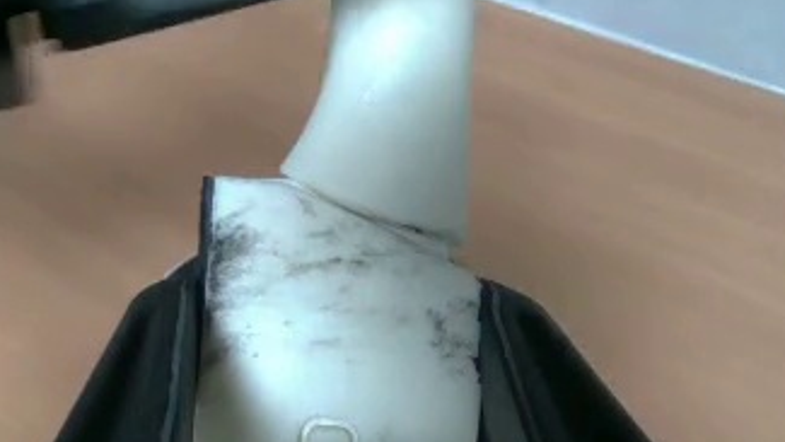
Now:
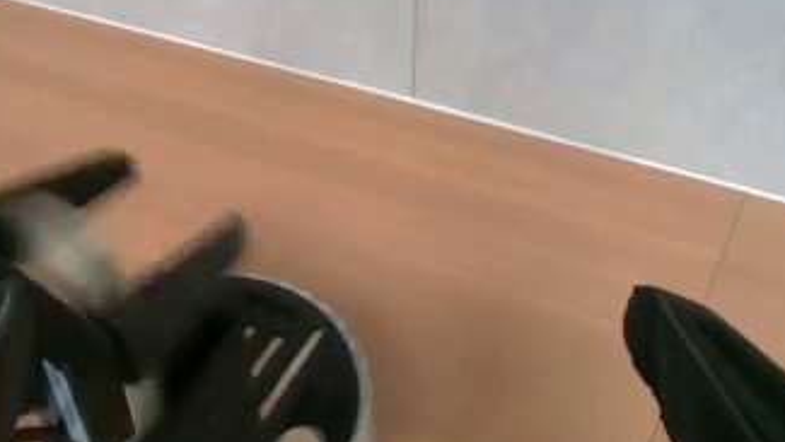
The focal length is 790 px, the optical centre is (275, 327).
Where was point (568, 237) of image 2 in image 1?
[721, 191]
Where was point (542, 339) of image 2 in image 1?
[686, 313]
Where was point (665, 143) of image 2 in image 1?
out of view
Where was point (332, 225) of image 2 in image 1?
hidden
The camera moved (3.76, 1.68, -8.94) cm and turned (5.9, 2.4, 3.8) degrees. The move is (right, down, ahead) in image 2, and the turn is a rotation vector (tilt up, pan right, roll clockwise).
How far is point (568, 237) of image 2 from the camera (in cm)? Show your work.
Same point in image 1: (721, 191)
Lens distortion: small
Corrected for the turn = (721, 191) rotated by (-5.9, -2.4, -3.8) degrees = (666, 249)
Shift in x = 666 - 568 = 98 px
Pixels from centre = 666 - 275 = 391 px
Depth = (focal length · move right - pixels from centre · move ahead) / shift = (790 · 3.76 - 391 · (-8.94)) / 98 = (2970.4 - (-3495.54)) / 98 = 6465.94 / 98 = 66.0 cm
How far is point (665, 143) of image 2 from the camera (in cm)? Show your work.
Same point in image 1: out of view, so can't triangulate
Depth ≈ 63.4 cm
